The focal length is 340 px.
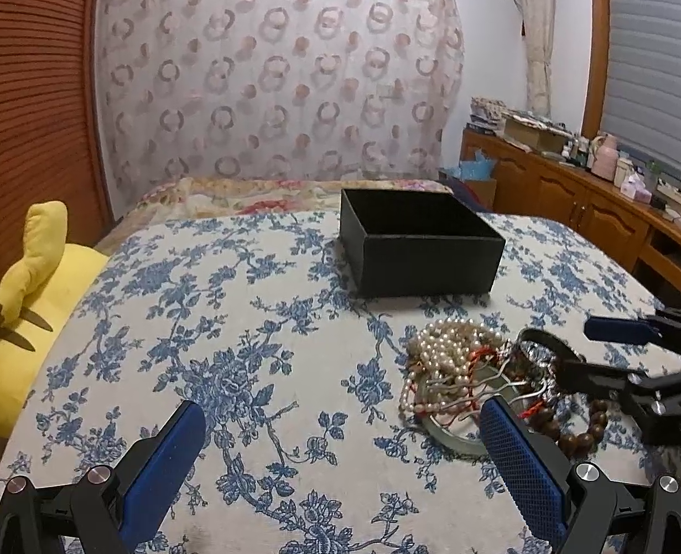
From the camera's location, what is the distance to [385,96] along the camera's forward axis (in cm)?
196.0

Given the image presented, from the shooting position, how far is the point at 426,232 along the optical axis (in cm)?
39.1

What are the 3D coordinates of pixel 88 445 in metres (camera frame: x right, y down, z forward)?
(-0.153, 0.097, 0.143)

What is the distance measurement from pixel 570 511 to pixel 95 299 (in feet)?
1.185

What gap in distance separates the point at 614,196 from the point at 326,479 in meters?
1.576

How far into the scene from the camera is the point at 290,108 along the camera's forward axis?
190.8 cm

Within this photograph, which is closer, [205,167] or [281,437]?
[281,437]

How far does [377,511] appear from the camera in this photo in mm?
134

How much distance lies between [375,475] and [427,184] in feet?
5.003

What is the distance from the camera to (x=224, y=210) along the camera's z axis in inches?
47.25

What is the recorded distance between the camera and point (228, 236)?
382 mm

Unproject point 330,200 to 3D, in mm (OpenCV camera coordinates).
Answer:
(-38, -295, 1294)

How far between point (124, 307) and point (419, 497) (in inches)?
10.82

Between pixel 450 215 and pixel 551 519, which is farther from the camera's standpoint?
pixel 450 215

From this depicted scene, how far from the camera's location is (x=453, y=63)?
1.881 metres

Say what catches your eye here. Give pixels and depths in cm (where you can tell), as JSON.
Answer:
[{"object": "wooden sideboard", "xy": [565, 195], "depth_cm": 136.7}, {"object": "yellow plush toy", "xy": [29, 306]}, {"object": "blue-flowered bedspread", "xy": [244, 317], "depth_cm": 25.7}, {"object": "pale green bangle", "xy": [445, 434]}, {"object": "slatted wooden wardrobe doors", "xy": [12, 123]}, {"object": "patterned curtain", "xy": [277, 73], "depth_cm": 177.5}]

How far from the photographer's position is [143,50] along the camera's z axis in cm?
146.0
